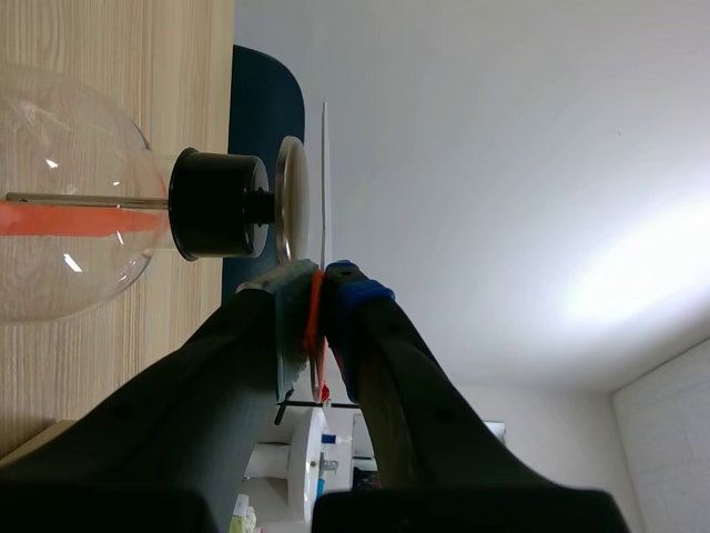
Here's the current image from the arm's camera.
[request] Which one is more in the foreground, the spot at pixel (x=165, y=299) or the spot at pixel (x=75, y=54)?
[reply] The spot at pixel (x=75, y=54)
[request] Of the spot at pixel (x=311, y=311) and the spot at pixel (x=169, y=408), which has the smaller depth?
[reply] The spot at pixel (x=169, y=408)
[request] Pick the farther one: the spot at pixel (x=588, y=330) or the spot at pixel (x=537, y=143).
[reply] The spot at pixel (x=588, y=330)
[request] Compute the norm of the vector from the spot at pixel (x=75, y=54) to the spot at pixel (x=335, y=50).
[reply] 31.1 inches
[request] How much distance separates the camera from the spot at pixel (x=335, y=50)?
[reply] 37.7 inches
